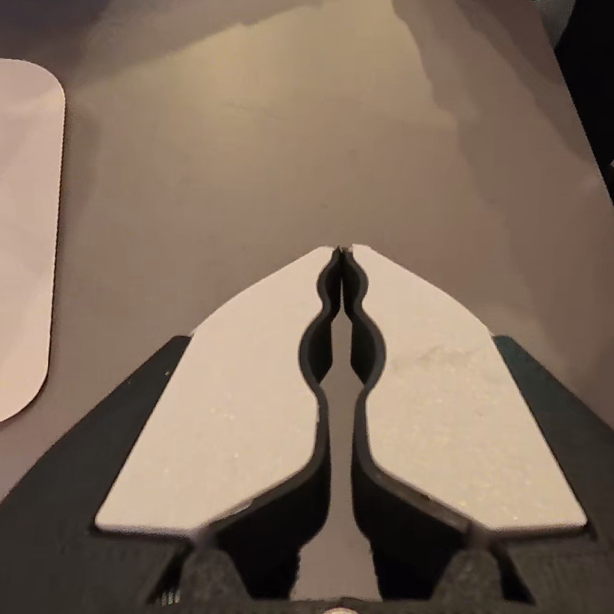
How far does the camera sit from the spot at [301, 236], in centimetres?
Approx. 33.1 centimetres.

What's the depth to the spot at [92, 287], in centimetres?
Approx. 30.1 centimetres.

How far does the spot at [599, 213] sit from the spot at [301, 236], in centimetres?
Approx. 23.8 centimetres.

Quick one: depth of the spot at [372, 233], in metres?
Approx. 0.340 metres.

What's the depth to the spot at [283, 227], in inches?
Approx. 13.0 inches.

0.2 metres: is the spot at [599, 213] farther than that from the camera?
Yes.

